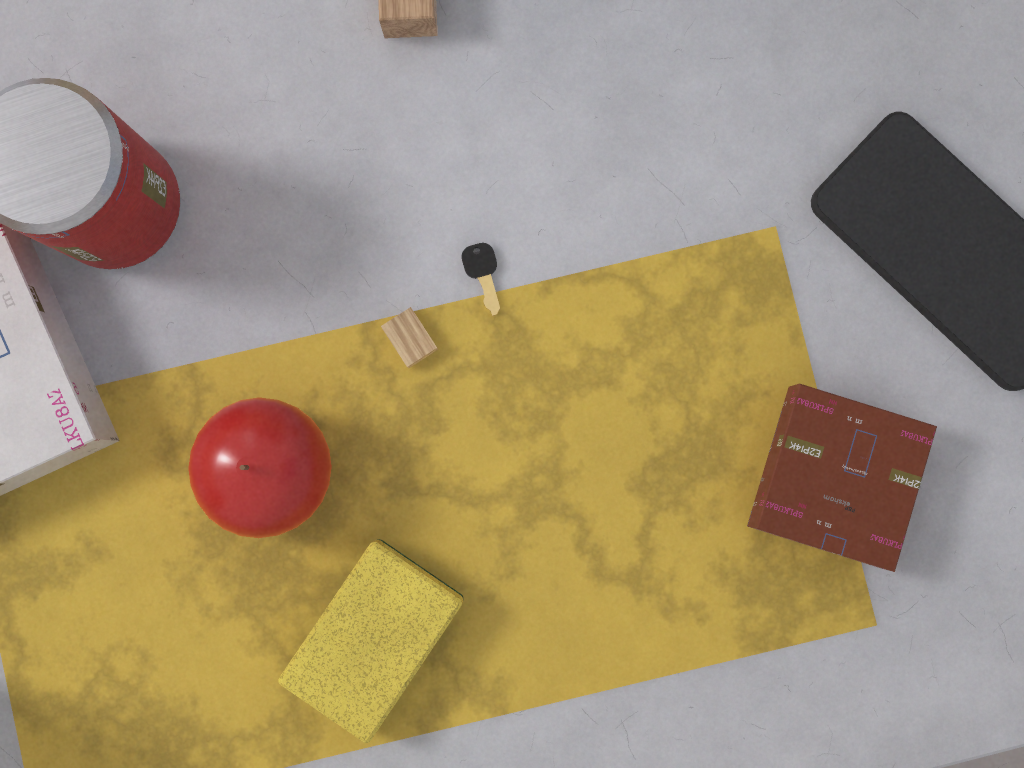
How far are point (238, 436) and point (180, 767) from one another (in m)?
0.19

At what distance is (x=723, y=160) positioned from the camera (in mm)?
685

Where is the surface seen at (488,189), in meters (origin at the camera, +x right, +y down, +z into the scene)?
(-0.013, -0.107, 0.684)

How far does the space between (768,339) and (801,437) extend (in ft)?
0.20

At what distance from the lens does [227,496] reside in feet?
2.00

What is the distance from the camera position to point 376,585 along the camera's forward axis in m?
0.64

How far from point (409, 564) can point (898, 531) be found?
254 mm

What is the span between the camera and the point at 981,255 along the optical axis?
67.3 cm

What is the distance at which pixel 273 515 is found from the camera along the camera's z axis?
24.20 inches

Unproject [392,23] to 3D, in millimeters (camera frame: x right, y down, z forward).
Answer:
(-64, -194, 667)

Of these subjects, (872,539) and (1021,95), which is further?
(1021,95)

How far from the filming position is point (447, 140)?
686mm

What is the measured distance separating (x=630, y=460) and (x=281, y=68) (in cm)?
29.0

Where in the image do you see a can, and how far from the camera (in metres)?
(82,176), 0.574 metres

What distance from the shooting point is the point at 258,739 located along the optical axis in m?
0.66

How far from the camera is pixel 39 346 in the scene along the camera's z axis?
638mm

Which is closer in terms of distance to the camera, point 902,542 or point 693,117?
point 902,542

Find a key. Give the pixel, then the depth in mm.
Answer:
[482,272], 677 mm

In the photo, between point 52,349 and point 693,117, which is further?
point 693,117
